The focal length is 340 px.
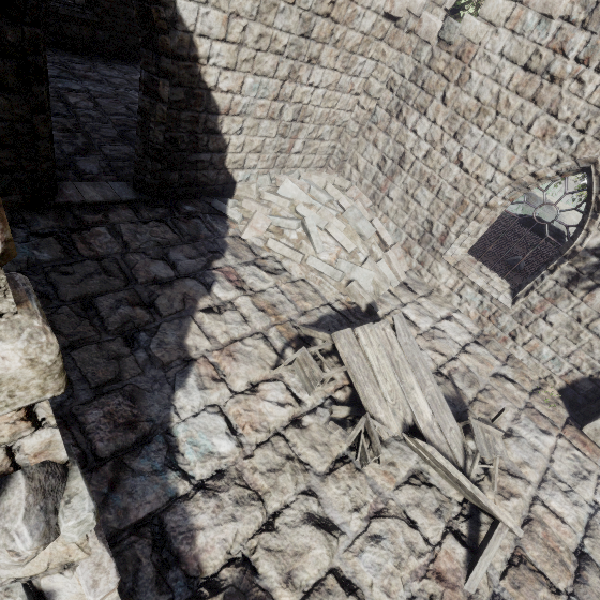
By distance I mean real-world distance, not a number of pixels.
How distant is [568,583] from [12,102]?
10.6 metres

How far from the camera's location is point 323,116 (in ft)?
30.0

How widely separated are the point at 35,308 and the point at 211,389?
12.3ft

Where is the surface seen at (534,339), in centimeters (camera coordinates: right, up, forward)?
(558, -94, 826)

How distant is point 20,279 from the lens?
167cm

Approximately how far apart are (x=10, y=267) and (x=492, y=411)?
893cm

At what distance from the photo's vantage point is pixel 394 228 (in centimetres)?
1005

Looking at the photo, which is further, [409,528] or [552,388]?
[552,388]

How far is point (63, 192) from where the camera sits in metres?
6.56

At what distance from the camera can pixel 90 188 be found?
6.97m

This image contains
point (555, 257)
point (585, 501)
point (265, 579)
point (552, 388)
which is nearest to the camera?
point (265, 579)

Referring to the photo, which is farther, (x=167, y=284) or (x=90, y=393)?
(x=167, y=284)

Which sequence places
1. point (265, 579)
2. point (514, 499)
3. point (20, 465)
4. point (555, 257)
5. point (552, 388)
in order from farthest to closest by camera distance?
point (552, 388)
point (555, 257)
point (514, 499)
point (265, 579)
point (20, 465)

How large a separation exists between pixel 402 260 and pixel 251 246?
174 inches

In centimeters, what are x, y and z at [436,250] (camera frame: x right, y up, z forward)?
(368, 133, 937)

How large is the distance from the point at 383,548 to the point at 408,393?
7.38ft

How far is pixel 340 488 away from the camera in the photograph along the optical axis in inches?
186

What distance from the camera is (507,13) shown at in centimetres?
716

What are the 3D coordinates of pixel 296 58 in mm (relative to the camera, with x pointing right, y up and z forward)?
(-84, 5140, 7462)

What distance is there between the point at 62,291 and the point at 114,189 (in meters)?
3.01

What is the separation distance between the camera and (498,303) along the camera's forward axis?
8.60 metres

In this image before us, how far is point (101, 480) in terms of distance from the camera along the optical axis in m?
3.82
